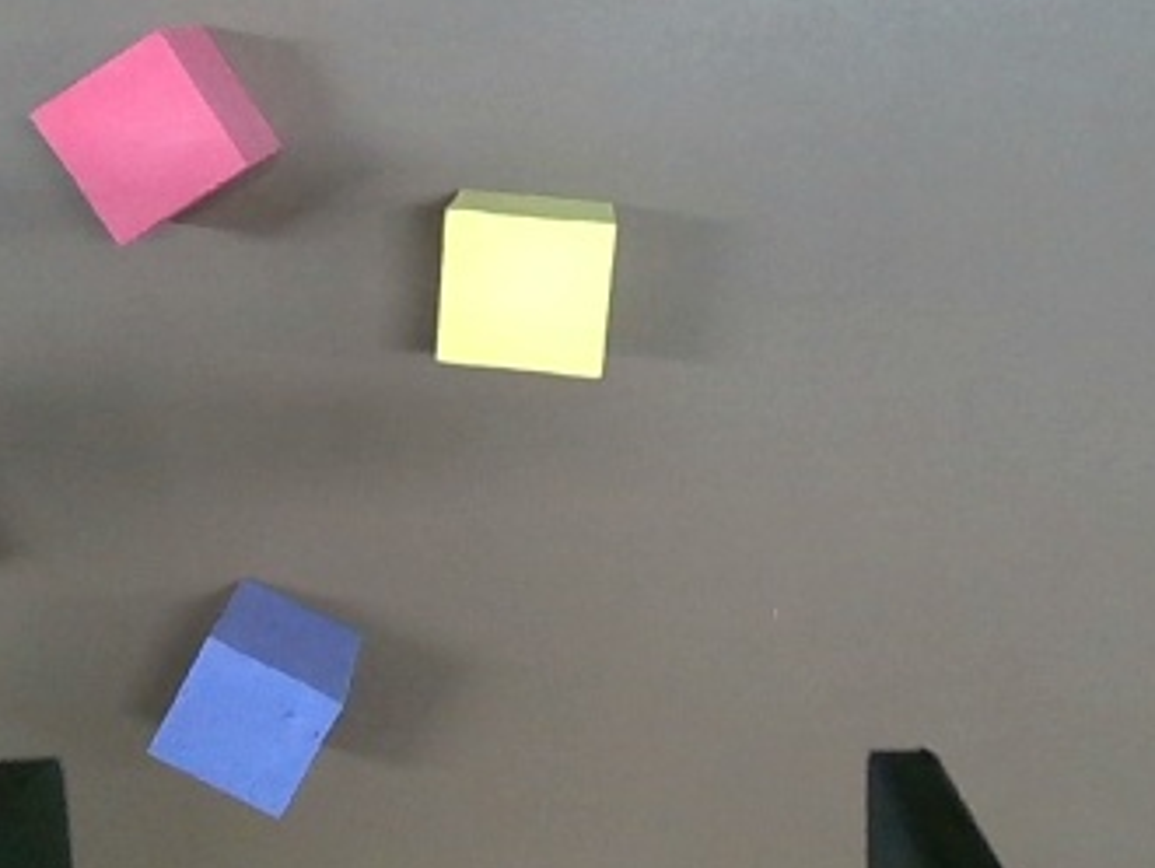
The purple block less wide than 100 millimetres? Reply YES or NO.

YES

